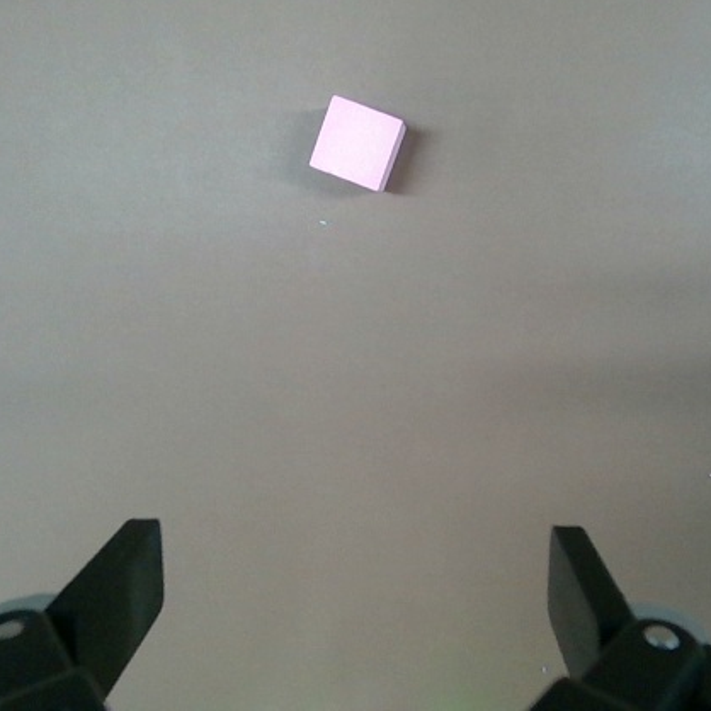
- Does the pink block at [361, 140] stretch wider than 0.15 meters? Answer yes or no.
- no
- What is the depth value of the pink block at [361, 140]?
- 52.8 centimeters
